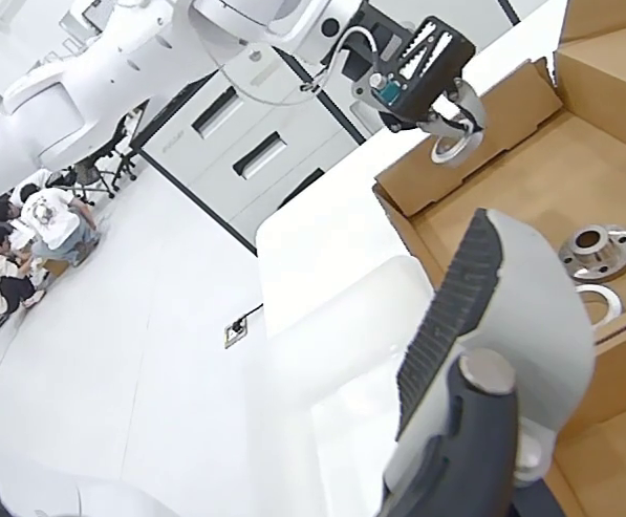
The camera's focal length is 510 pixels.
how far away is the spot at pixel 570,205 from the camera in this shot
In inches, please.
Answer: 19.7 in
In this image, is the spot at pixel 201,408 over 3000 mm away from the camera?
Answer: nope
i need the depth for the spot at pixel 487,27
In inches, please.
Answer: 38.8 in
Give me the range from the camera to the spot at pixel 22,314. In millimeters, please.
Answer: 4560 mm
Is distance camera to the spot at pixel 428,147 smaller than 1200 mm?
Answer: yep
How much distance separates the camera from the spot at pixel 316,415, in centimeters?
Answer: 53.8 cm
